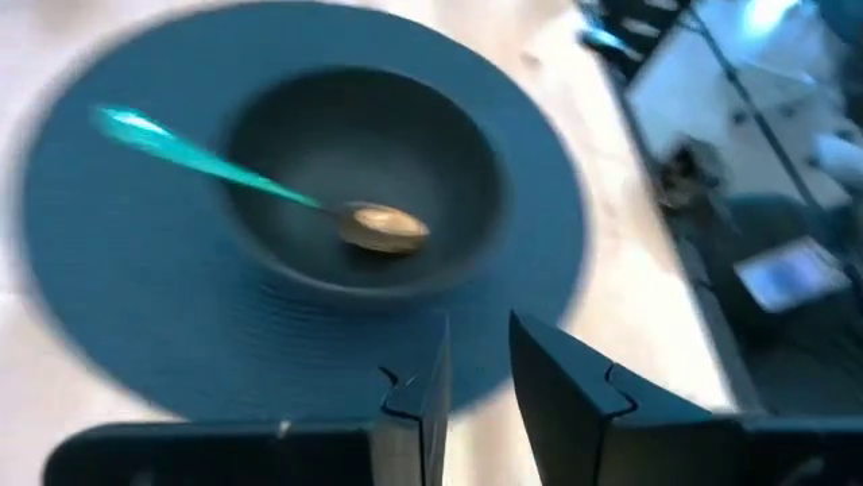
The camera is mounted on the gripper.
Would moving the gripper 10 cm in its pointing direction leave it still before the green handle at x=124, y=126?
no
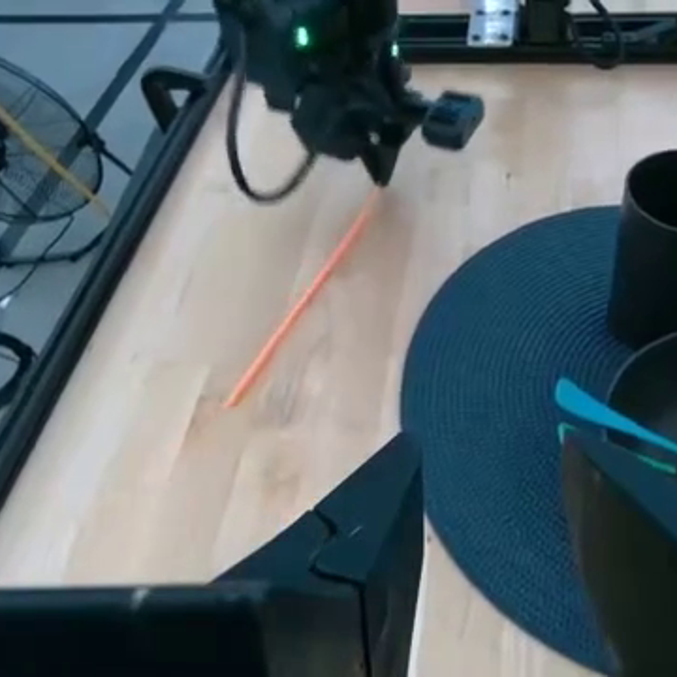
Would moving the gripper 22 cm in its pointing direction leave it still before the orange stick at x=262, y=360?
yes
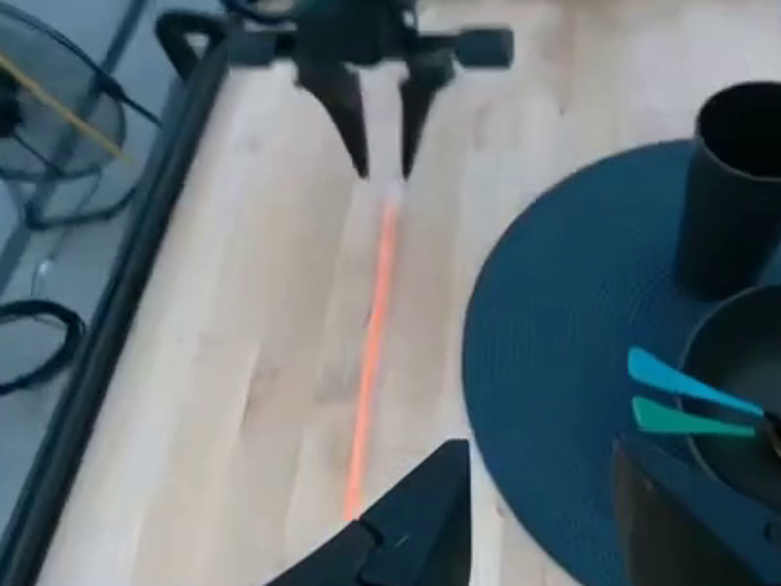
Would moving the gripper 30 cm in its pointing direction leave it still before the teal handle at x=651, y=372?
no
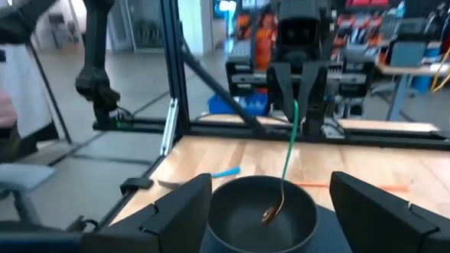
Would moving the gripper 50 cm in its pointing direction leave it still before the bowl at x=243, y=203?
no
